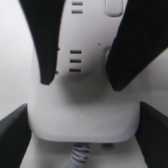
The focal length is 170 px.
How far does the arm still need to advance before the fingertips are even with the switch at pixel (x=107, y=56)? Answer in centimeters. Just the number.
0.8
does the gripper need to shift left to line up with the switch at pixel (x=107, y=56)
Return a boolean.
False
